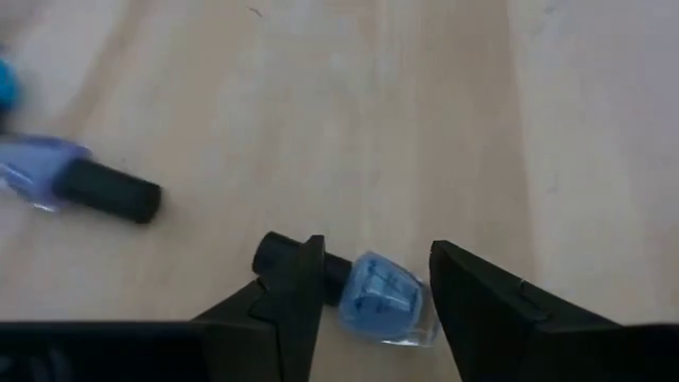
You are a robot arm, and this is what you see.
Prompt: Which ways, and how much each, should the gripper shift so its fingertips land on the purple bottle at column 64, row 180, in centimetres?
Response: left: 10.5, up: 1.9, forward: 1.4

